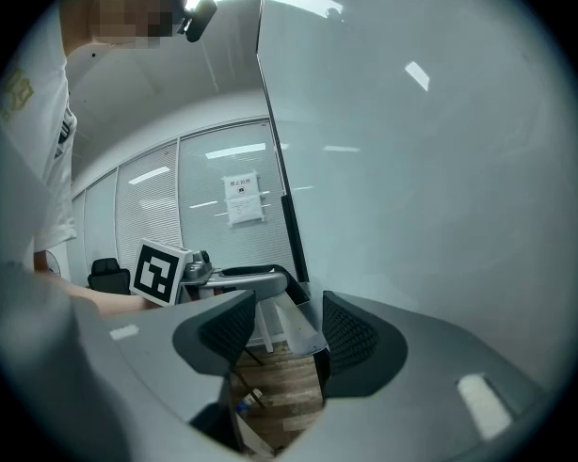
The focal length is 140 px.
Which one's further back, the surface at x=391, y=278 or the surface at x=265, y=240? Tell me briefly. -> The surface at x=265, y=240, I'd say.
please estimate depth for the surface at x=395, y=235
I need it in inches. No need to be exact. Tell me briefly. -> 3 inches from the camera.
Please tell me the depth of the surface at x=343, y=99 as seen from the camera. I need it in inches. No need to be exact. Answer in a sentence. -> The surface at x=343, y=99 sits about 3 inches away.
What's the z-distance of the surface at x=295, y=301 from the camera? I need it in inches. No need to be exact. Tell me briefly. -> Maybe 7 inches.
